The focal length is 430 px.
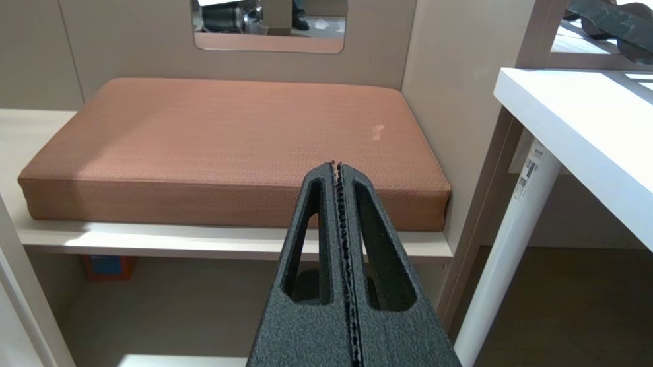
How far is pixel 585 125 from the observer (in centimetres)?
39.8

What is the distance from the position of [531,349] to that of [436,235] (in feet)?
1.81

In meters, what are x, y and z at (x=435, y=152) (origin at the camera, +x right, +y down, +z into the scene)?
(0.194, -0.056, 0.791)

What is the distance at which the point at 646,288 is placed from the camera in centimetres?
125.5

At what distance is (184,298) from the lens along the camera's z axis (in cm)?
99.4

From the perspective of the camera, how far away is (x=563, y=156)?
15.80 inches

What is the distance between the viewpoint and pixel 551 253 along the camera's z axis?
51.97 inches

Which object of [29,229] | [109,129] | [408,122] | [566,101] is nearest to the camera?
[566,101]

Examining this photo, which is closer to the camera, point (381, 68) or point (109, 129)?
point (109, 129)

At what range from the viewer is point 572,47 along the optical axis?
0.54 metres

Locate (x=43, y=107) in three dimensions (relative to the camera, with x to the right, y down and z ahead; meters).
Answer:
(-0.706, -0.191, 1.016)

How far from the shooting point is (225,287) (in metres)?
1.03

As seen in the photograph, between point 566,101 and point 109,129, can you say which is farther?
point 109,129

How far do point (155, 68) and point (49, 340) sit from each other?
0.63 meters

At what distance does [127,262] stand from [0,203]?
51.8cm

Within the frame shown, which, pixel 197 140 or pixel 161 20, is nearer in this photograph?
pixel 197 140

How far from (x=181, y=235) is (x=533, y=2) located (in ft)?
1.87

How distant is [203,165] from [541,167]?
475mm

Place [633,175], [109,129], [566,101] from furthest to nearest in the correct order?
[109,129]
[566,101]
[633,175]

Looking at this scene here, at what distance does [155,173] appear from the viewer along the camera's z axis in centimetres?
64.8

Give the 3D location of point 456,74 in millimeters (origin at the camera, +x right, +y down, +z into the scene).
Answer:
(205, -173, 707)

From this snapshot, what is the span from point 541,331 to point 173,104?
103.0 cm

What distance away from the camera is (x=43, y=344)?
2.052 feet
